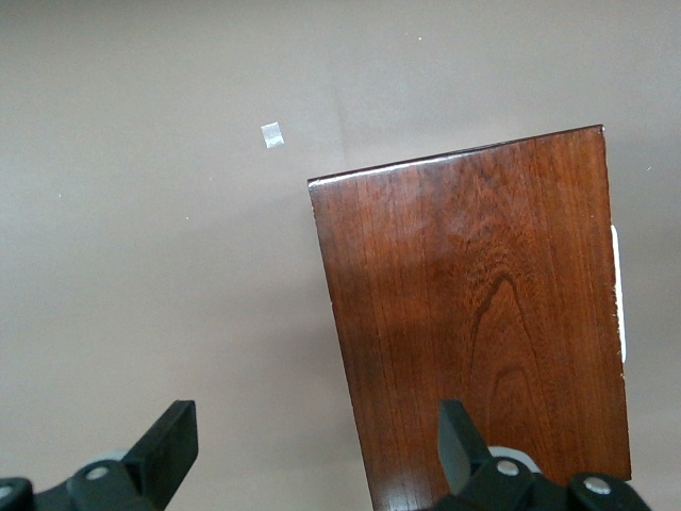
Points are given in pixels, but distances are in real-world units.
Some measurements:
As the crow flies, point 204,151 to point 247,342 is 275 mm.
Point 204,151 lies at roughly 559 mm from the camera.
Between point 66,237 and point 527,188, the nearer to the camera turns out to be point 527,188.
The z-distance from the camera to point 447,154 is 356 mm.
Between point 427,238 and point 247,342, the one that comes first in depth is point 427,238.
distance from point 427,238 to point 66,237 is roughly 520 mm
The camera sees point 256,323 at a depth of 598 mm.
